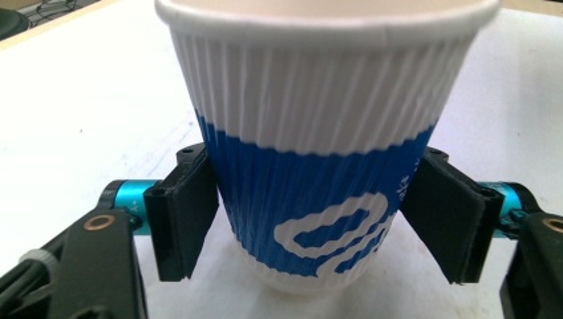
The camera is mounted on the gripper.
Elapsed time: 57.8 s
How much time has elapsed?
57.8 s
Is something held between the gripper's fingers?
Yes, it is.
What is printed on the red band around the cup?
The band around the cup is blue, not red, and it has a white looping design on it.
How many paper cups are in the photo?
There is one paper cup.
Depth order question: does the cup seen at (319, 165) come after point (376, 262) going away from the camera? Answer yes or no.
No
